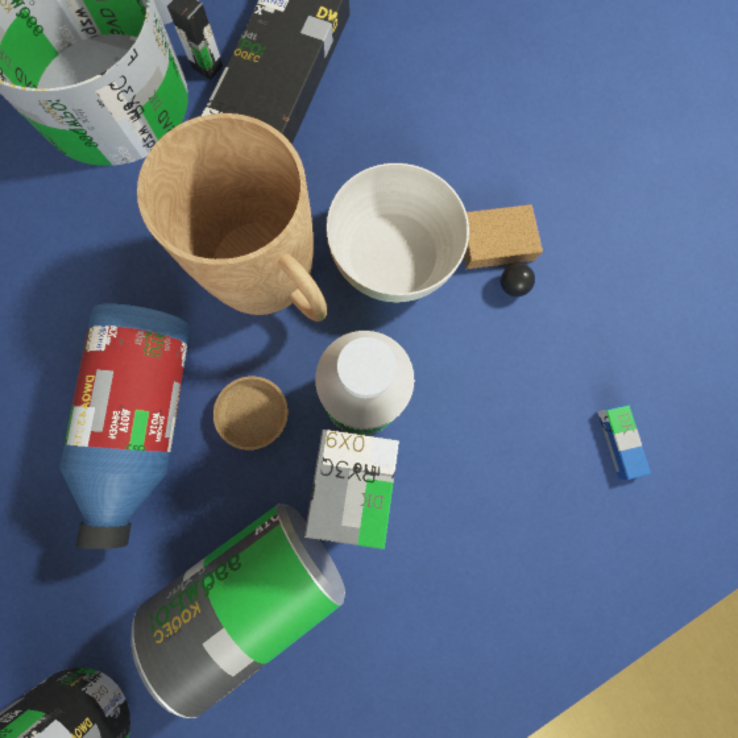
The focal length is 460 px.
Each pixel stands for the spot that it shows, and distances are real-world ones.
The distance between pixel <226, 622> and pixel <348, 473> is 11.5 cm.
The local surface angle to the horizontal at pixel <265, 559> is 25°.
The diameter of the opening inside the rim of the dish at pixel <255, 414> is 5.0 cm.
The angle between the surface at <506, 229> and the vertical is 90°.
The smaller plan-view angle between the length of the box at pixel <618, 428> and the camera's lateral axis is 77°.
